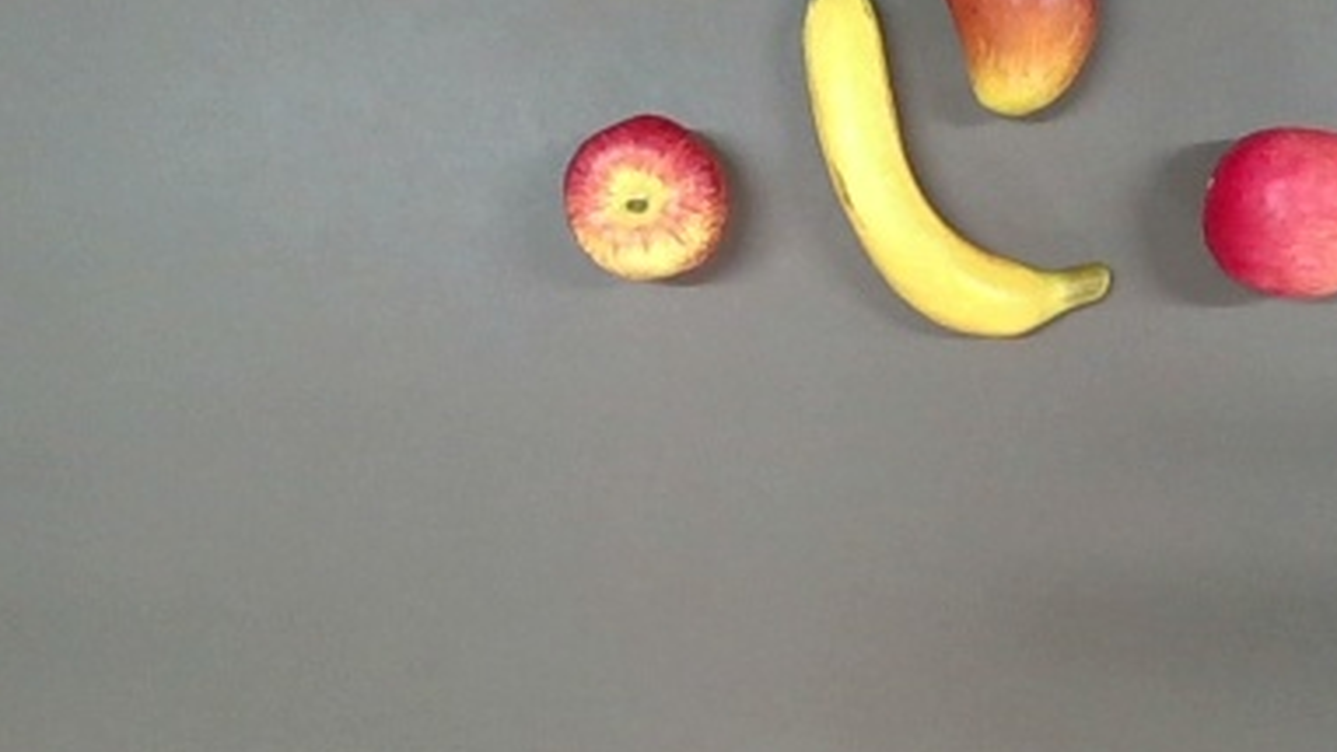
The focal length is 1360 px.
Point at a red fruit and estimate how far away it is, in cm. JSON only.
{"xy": [1300, 215], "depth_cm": 56.5}
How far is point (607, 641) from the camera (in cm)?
68.2
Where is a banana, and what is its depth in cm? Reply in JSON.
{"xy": [974, 288], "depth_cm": 61.3}
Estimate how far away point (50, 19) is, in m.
0.655
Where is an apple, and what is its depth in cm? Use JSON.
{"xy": [645, 183], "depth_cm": 58.6}
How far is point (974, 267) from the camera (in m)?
0.614
